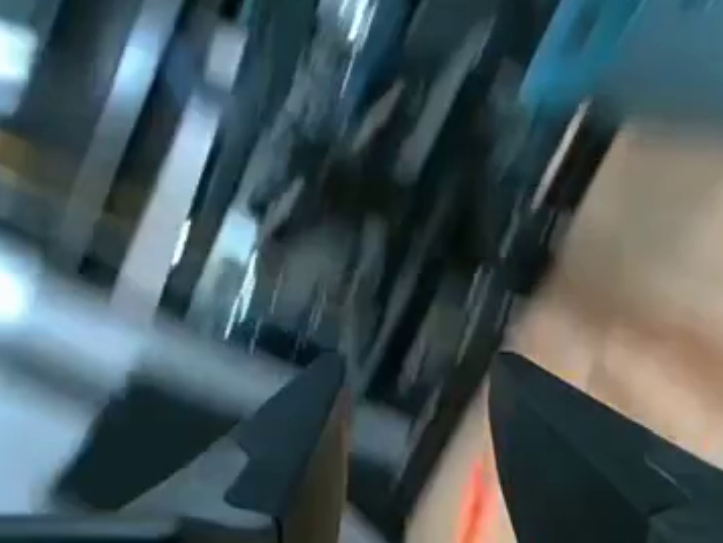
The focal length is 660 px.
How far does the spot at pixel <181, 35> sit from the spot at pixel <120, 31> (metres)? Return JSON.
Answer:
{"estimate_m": 0.26}
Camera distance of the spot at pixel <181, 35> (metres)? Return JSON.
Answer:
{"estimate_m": 2.88}
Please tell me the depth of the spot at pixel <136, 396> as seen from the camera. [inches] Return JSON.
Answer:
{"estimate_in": 136}
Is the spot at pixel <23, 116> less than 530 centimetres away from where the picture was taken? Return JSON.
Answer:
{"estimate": true}
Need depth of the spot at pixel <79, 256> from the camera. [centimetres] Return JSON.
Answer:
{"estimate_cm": 337}
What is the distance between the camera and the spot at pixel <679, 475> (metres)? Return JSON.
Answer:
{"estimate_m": 0.07}
